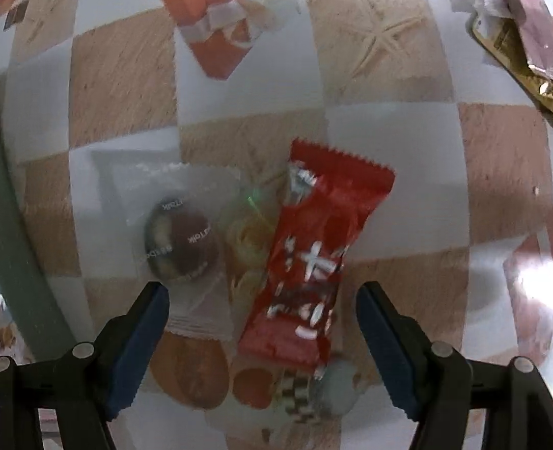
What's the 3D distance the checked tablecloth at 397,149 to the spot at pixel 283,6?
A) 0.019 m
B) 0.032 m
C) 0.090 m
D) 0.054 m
C)
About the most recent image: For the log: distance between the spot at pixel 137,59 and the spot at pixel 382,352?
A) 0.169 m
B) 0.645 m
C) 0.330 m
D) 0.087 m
A)
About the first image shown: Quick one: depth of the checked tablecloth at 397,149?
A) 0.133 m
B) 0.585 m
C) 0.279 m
A)
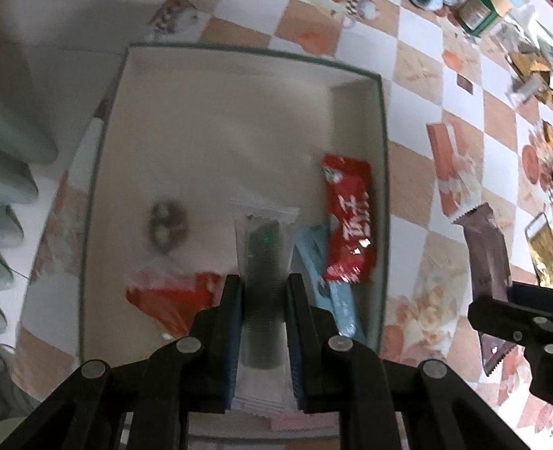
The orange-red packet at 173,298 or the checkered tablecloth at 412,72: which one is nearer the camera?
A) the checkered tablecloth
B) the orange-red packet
B)
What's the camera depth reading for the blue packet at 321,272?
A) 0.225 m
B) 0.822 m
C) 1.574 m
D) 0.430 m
A)
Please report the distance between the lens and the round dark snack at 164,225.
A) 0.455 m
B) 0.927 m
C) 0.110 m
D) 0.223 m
D)
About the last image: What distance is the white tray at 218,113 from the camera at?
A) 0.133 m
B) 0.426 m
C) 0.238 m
C)
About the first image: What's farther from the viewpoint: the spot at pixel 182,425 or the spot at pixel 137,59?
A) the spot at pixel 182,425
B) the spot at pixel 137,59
A)
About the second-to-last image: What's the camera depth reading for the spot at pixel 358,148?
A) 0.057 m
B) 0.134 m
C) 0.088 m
B)
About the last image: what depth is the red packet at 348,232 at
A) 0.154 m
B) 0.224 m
B)
